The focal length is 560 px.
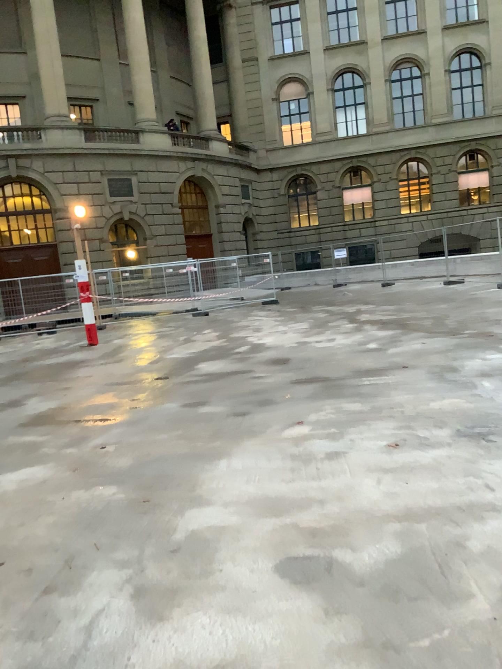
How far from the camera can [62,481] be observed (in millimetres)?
3629

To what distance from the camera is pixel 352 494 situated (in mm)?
2969

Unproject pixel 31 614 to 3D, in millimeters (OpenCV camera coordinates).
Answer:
(-864, 1135, 2199)

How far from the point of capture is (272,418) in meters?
4.71

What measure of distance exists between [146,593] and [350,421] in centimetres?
249

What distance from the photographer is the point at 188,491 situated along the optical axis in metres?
3.25

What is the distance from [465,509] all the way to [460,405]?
1979 millimetres

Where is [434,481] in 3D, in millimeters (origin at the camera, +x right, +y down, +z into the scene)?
(999, 834, 3016)

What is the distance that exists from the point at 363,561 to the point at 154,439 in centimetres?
244

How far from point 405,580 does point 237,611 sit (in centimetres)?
65

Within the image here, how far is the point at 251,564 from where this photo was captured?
237 centimetres

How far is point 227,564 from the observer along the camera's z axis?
2393 mm

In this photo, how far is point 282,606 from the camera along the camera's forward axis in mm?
2070

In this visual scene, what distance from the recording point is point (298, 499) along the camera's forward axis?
2.98 meters

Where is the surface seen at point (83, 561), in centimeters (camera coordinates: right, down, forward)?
(-76, 107, 255)

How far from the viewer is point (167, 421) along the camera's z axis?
4.93m

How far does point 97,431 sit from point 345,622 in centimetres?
332
